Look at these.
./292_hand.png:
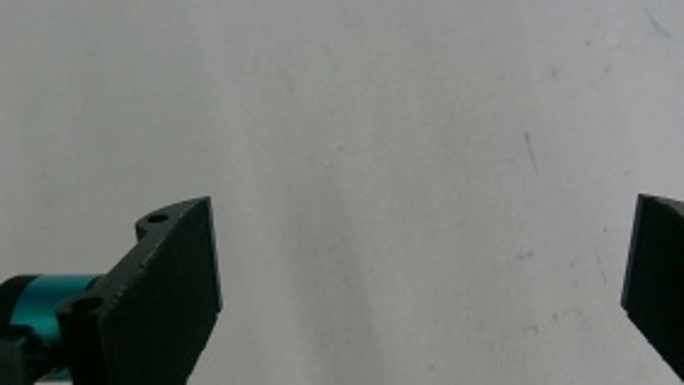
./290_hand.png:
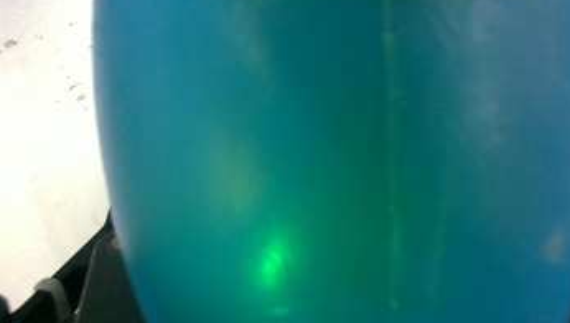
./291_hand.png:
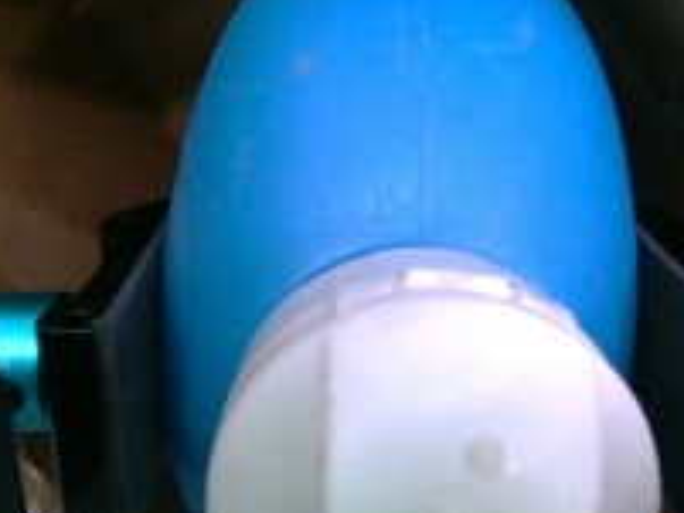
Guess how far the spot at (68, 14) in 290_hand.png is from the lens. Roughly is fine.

Around 244 mm

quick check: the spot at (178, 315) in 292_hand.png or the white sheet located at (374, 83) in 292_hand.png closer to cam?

The spot at (178, 315) in 292_hand.png

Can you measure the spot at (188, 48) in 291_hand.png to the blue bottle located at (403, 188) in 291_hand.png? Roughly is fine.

Around 182 mm

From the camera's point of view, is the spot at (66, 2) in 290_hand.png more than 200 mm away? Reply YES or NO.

YES

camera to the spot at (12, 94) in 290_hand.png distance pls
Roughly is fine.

Around 219 mm

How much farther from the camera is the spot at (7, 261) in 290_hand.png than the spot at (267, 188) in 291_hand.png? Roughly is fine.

102 mm

